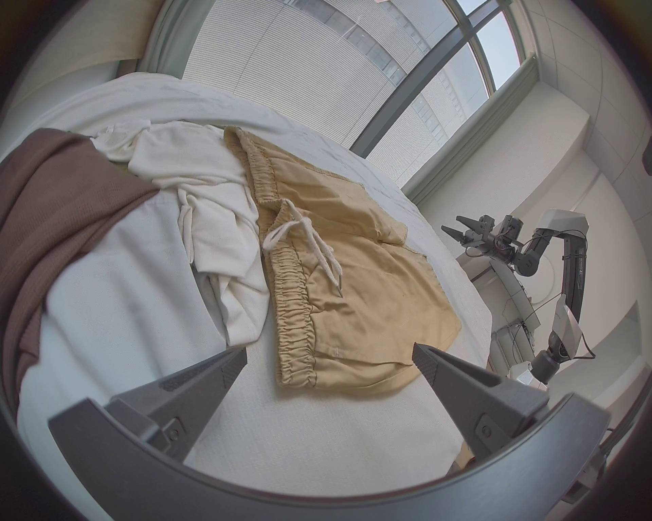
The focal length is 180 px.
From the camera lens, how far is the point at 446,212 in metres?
1.740

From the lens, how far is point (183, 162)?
134 millimetres

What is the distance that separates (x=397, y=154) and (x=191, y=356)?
1862mm

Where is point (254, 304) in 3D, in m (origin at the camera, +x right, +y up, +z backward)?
(-0.059, -0.036, -0.139)

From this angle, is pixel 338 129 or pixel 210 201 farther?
pixel 338 129

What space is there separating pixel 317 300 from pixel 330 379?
69mm

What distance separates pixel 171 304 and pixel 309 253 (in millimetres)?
134

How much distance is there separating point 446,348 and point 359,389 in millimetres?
248

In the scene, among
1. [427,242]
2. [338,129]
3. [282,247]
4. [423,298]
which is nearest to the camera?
[282,247]

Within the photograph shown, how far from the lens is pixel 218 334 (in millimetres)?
104

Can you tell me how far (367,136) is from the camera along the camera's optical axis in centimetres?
123.9

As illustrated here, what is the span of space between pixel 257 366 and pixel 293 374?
30mm

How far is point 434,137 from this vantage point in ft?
4.345

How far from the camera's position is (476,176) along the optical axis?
1.449m

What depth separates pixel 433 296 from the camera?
36.7cm

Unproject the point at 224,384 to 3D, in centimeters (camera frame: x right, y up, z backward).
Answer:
(-4.7, -5.8, -6.4)

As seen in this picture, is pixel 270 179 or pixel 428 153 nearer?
pixel 270 179

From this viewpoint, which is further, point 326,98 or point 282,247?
point 326,98

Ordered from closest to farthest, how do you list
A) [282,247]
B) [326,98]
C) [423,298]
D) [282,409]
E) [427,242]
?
[282,409], [282,247], [423,298], [427,242], [326,98]

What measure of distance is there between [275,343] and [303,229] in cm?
11.8

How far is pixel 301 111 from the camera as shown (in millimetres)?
975

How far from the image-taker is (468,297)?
59.8cm

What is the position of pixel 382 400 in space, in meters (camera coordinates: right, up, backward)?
(0.059, -0.145, -0.148)
